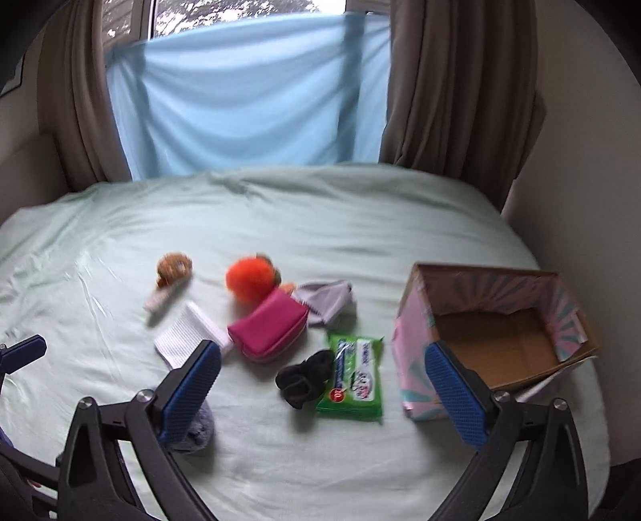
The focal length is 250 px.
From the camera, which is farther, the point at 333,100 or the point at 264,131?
the point at 264,131

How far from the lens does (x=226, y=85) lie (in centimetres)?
70.2

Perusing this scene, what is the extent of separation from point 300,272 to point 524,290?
39.9 cm

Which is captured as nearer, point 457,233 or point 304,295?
point 304,295

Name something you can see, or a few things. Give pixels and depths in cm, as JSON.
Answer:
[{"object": "blue cloth", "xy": [248, 100], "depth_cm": 75.8}, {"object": "green wipes pack", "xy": [355, 379], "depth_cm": 27.0}, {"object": "black sock", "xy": [305, 377], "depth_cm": 25.9}, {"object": "open pink cardboard box", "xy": [501, 341], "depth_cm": 31.2}, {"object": "lilac cloth", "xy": [327, 301], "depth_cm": 35.4}]

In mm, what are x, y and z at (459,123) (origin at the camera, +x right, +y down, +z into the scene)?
(482, -524, 638)

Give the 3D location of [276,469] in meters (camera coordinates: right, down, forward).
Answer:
(-0.048, 0.214, 0.204)

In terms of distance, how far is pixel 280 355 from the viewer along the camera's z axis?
31.3 centimetres

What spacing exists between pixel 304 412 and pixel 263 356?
8.6 centimetres

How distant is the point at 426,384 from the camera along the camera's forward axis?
21.6cm

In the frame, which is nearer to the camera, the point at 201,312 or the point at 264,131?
the point at 201,312

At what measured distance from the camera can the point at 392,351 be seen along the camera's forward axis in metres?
0.320

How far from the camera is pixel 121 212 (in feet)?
1.889

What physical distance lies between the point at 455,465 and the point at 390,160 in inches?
33.08

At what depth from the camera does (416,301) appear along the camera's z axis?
0.879 feet

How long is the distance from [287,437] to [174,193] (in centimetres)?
72.3

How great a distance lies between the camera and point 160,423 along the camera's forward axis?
2.27 inches

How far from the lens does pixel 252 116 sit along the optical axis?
31.66 inches
